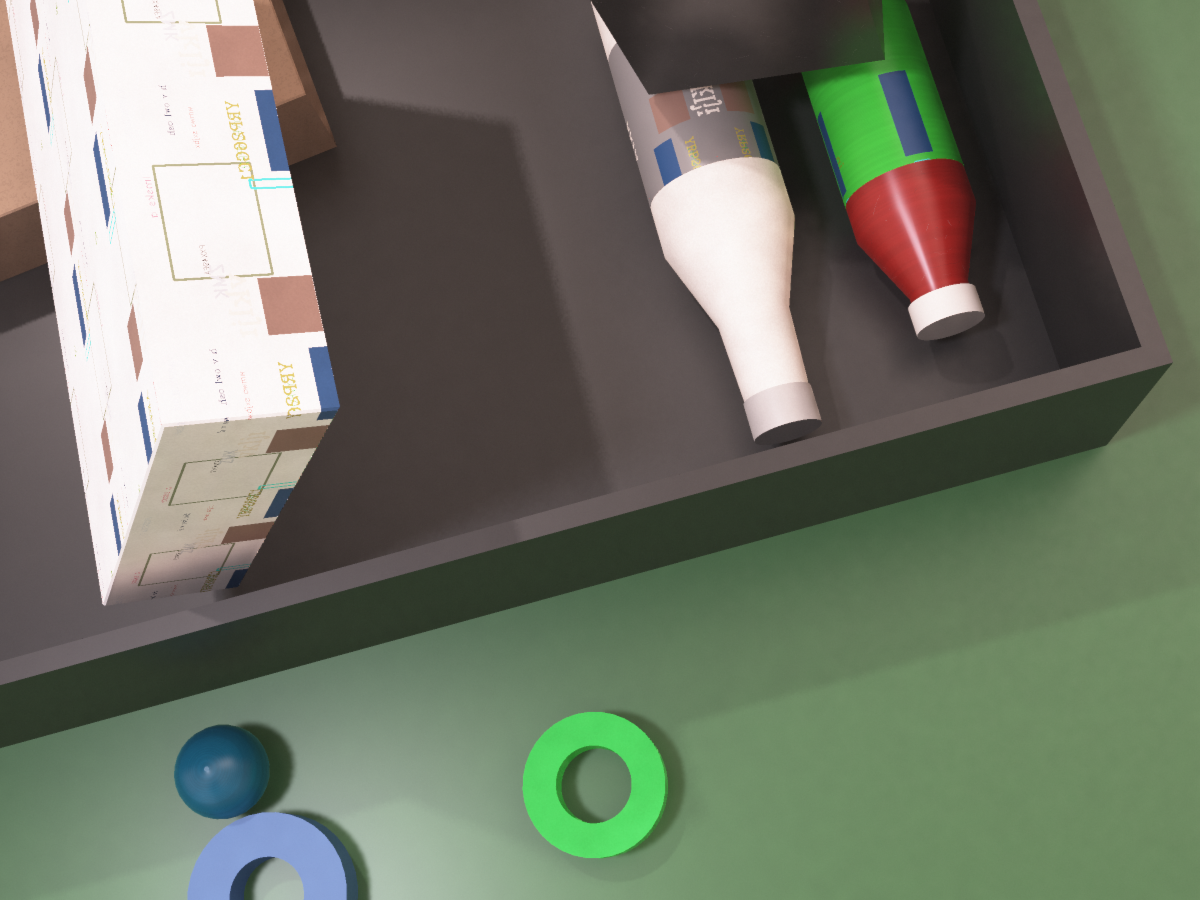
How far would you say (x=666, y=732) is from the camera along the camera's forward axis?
691 mm

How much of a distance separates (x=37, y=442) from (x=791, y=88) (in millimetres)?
391

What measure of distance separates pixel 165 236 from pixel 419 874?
31.8cm

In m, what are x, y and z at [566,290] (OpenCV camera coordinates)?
(-0.016, -0.074, 0.744)

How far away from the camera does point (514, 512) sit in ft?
2.36

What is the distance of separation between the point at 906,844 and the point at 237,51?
411mm

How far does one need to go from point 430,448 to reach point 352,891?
0.645 feet

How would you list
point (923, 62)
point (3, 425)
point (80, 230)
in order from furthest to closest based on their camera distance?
point (3, 425)
point (923, 62)
point (80, 230)

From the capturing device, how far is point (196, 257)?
1.630ft

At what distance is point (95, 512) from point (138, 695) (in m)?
0.10

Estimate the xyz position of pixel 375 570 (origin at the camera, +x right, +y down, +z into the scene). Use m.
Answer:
(-0.084, 0.045, 0.598)

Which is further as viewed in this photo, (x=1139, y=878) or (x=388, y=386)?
(x=388, y=386)

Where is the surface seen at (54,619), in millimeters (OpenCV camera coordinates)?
(-248, 77, 729)

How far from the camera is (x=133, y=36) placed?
51.8 centimetres

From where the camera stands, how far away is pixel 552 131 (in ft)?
2.51

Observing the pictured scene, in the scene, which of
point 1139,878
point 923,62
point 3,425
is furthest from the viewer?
point 3,425

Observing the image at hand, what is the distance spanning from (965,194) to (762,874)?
30.1 cm

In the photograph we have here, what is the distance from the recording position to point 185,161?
1.666 feet

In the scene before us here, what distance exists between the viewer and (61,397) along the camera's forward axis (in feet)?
2.48

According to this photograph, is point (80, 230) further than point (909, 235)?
No

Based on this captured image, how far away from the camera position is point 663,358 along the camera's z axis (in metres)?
0.73

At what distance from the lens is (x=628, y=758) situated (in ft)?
2.20

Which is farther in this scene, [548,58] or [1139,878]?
[548,58]
